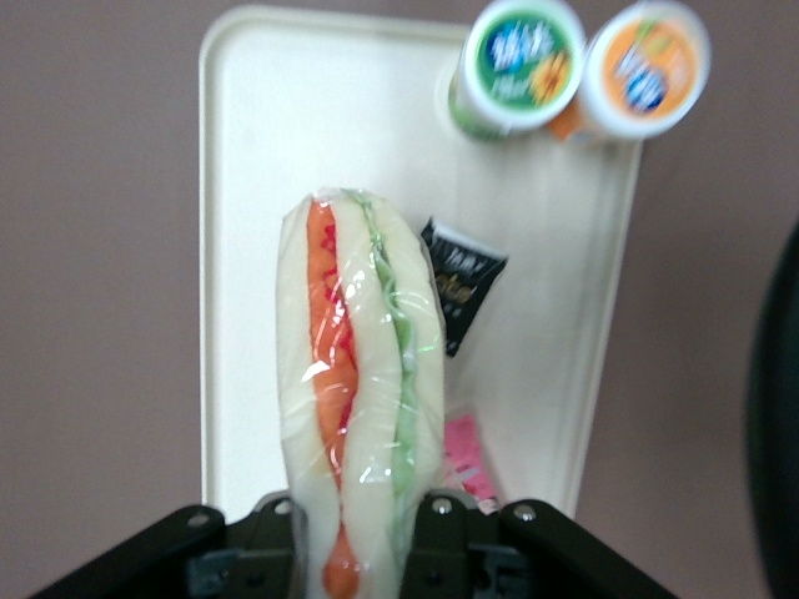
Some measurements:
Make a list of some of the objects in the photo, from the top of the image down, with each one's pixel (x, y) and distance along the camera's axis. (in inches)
green chip canister: [521, 64], 8.3 in
orange chip canister: [649, 64], 8.3 in
white plastic tray: [295, 104], 11.4 in
black condiment packet: [465, 268], 11.2 in
pink packet: [462, 446], 12.1 in

